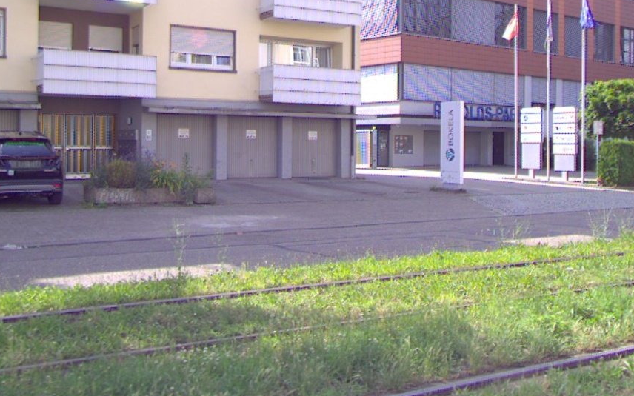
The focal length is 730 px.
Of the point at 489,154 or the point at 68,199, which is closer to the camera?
the point at 68,199

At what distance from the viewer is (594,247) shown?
10800mm

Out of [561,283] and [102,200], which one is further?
[102,200]

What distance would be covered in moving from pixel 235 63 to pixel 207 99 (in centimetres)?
166

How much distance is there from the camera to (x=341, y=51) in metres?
27.4

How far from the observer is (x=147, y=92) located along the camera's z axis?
23.3m

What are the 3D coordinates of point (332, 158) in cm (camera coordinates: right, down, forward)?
(56, -144, 2791)

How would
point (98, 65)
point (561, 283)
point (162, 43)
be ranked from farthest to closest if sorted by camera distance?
point (162, 43) → point (98, 65) → point (561, 283)

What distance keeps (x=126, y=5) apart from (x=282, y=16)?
5604 millimetres

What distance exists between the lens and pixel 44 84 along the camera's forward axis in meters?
20.5

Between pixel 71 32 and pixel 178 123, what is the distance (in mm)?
4504

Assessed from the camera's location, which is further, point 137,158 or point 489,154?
point 489,154

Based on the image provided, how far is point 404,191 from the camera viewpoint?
71.0ft

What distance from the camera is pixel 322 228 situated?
45.0 feet

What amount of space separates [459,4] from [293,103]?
68.7 feet

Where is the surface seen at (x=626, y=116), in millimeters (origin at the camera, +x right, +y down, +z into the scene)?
(11625, -2998, 28137)

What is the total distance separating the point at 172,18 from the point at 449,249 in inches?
649

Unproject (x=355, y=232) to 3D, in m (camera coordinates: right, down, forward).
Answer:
(0.67, 0.58, 13.33)

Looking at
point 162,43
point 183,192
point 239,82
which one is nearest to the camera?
point 183,192

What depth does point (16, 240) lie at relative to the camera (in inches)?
477

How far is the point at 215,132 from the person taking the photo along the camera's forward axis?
2478 centimetres

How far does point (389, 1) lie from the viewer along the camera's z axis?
41.3 metres

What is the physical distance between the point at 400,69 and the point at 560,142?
43.5ft
